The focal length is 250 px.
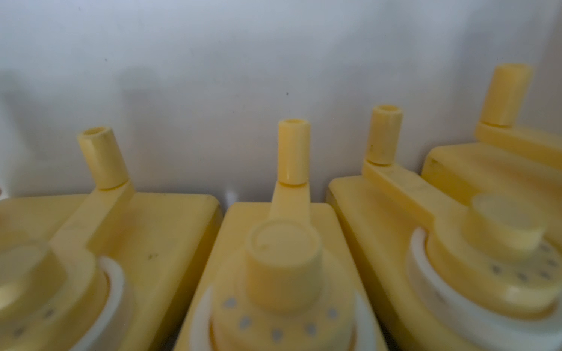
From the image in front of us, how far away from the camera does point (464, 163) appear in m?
0.10

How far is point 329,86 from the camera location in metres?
0.11

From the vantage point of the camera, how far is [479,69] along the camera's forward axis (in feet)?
0.35

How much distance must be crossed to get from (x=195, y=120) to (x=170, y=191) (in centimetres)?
3.7

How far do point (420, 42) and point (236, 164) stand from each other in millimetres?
93

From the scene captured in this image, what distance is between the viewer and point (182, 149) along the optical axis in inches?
4.48

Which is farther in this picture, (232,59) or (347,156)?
(347,156)

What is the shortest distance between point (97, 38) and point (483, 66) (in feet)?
0.52

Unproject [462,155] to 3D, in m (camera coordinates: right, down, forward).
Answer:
(0.078, -0.008, 0.108)

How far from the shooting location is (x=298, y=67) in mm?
101

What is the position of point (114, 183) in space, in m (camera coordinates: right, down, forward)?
(-0.059, 0.002, 0.090)

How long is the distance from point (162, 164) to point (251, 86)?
53mm

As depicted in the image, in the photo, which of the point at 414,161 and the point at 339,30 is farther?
the point at 414,161

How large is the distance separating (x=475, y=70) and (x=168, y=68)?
0.13m

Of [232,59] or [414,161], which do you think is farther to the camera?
[414,161]

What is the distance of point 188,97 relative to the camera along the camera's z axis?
104 mm

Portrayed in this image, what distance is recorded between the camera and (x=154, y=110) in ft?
0.34

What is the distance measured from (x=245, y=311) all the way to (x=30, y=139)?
12.0 centimetres

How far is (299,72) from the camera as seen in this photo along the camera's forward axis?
102 mm

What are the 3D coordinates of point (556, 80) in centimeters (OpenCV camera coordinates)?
(12.5, -4.0, 11.2)

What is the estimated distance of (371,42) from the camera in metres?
0.10
